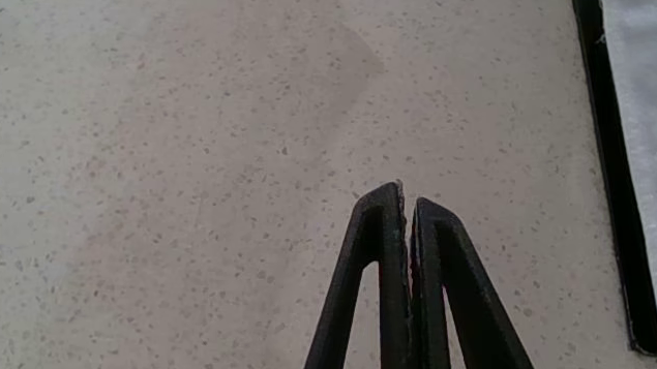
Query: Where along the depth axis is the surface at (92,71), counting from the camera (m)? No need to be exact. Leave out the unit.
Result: 0.39
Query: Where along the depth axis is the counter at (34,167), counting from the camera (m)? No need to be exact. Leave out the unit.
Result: 0.35
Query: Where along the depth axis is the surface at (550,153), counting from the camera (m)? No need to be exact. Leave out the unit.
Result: 0.37
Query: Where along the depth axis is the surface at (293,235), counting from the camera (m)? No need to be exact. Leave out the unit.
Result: 0.33
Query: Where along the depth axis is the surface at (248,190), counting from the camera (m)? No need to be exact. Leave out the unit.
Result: 0.34
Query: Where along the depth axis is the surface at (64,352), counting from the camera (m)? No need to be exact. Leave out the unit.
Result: 0.29
